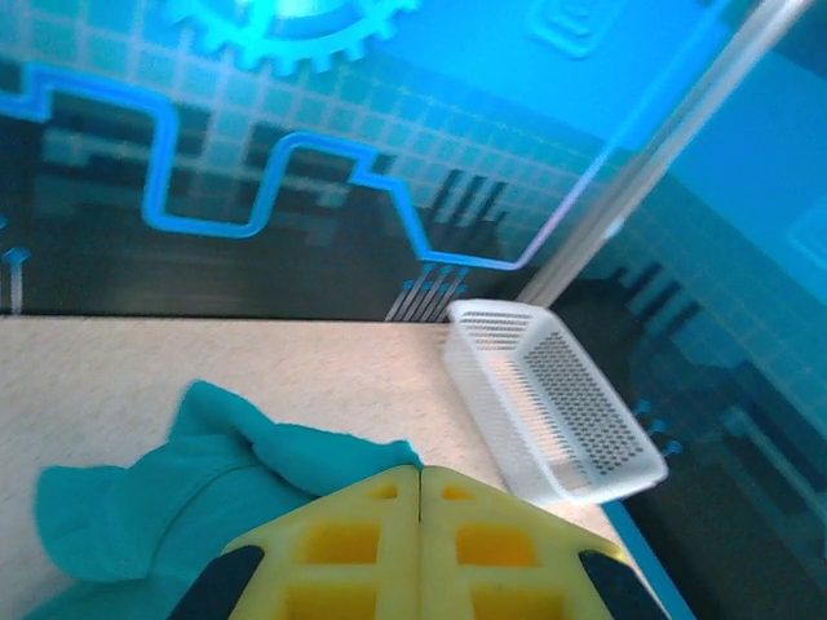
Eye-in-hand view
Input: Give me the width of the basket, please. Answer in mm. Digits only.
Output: 351
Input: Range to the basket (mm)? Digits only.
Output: 884
